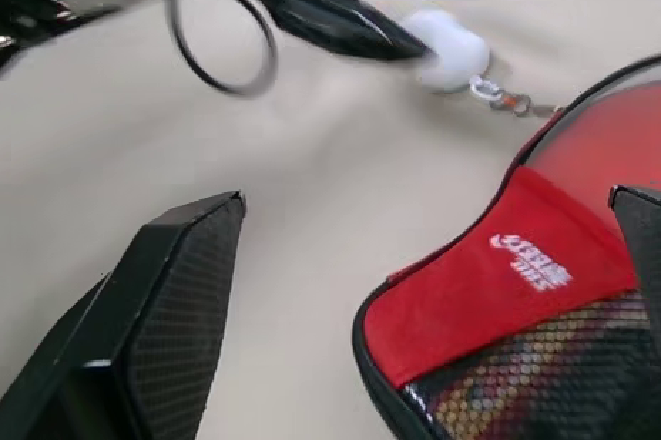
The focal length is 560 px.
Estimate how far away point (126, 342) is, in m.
0.061
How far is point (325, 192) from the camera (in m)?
0.326
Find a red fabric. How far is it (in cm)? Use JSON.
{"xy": [482, 292], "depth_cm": 22.9}
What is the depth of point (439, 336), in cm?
21.9
